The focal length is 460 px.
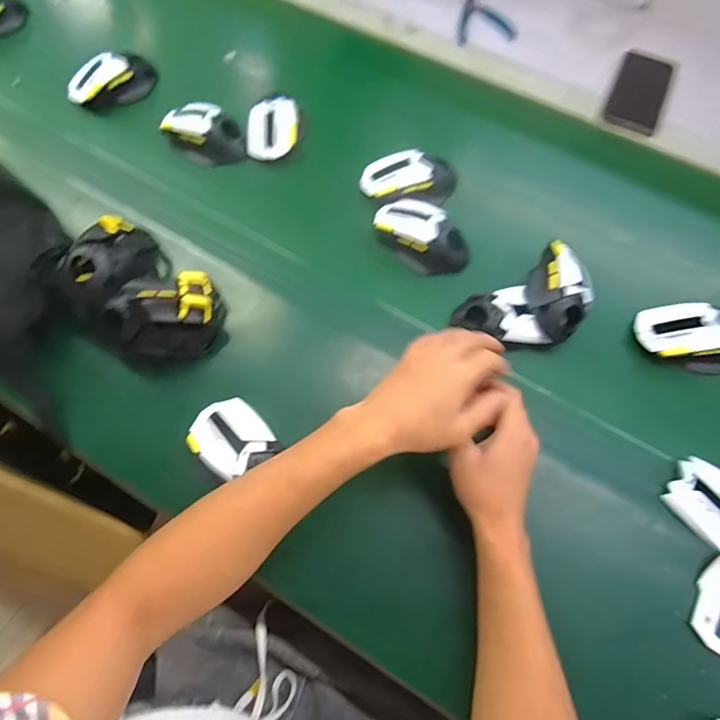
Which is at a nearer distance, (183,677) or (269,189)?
(183,677)

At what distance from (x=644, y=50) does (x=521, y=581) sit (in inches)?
30.11

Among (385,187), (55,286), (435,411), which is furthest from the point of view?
(385,187)

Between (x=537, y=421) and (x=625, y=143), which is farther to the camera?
(x=625, y=143)

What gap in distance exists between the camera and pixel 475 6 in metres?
0.719

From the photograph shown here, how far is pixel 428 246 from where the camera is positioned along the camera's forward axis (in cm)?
52.7

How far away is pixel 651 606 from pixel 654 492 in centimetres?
10.0

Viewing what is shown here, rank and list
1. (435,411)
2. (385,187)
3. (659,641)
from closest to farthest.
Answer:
1. (435,411)
2. (659,641)
3. (385,187)

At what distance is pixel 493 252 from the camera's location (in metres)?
0.562

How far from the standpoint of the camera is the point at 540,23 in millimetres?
703

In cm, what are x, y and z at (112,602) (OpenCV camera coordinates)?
(-16.8, 16.4, 31.3)

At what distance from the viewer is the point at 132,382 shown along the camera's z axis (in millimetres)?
499

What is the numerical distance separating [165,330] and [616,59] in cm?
74.4

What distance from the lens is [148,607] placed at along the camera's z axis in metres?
0.320

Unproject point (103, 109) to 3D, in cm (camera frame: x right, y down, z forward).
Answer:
(-34.9, -34.0, 62.7)

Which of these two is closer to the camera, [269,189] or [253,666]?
[253,666]

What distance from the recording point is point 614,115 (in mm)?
626

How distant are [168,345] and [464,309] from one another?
1.040 ft

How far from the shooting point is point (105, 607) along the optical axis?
1.018ft

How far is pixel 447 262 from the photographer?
53.4 cm

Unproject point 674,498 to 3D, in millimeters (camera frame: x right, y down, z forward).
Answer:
(295, 130, 433)

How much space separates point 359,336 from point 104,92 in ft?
1.560

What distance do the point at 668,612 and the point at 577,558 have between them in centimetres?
8.0
